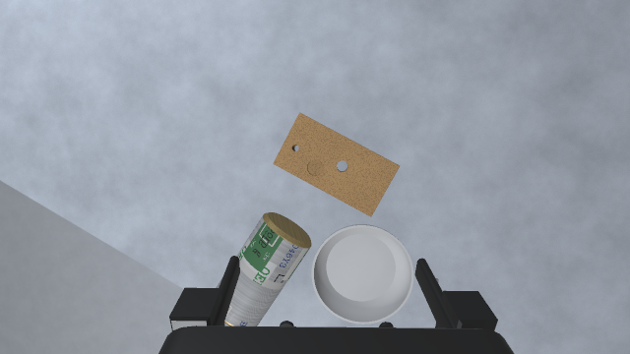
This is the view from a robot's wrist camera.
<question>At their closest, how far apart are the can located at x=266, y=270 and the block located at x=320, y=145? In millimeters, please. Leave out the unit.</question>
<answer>51</answer>
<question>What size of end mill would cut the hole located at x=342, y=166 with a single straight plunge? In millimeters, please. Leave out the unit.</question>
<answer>13</answer>
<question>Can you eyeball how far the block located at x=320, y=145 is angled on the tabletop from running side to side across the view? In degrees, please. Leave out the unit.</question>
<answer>28</answer>
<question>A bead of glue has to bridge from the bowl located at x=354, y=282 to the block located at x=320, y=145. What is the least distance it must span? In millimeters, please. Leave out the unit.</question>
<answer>9</answer>
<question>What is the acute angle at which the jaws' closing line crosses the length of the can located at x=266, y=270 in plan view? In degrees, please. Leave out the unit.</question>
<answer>58</answer>
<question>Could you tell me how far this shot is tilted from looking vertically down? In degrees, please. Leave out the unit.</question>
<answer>6</answer>
